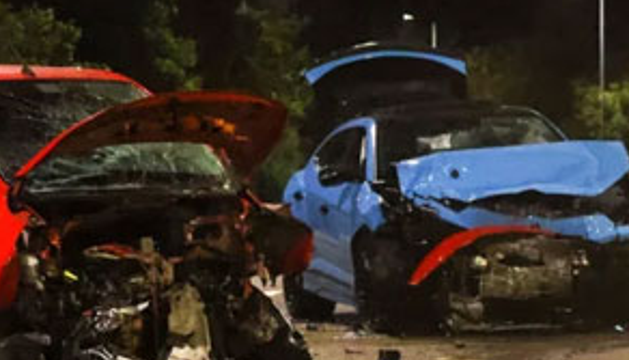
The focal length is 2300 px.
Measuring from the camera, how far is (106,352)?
11021mm

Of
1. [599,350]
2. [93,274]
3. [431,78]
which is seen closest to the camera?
[93,274]

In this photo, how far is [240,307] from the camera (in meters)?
11.7

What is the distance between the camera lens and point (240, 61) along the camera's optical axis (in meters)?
51.3

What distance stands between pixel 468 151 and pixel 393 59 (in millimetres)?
8150

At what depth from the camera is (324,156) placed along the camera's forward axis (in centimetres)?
1827

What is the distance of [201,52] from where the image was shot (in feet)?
163

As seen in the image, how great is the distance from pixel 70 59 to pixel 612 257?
1908 centimetres

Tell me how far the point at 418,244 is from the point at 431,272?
0.22m

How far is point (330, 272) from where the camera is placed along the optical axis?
17.4 metres

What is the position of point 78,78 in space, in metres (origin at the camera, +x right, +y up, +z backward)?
(-1.30, 0.56, -12.60)

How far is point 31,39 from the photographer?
32.3m

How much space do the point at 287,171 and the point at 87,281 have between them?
38219 mm

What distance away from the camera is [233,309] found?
38.1 ft

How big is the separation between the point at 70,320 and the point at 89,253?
0.34 metres

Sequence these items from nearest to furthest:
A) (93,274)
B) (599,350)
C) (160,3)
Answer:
(93,274) < (599,350) < (160,3)

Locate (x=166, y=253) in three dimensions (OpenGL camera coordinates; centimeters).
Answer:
(-74, -37, -1148)

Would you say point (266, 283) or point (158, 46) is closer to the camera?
point (266, 283)

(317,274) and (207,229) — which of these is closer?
(207,229)

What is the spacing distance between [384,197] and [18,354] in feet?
18.7

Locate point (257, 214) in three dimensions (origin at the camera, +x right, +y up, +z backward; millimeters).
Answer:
(-295, -178, -11866)

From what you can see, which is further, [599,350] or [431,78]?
[431,78]

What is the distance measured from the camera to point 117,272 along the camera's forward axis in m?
11.3
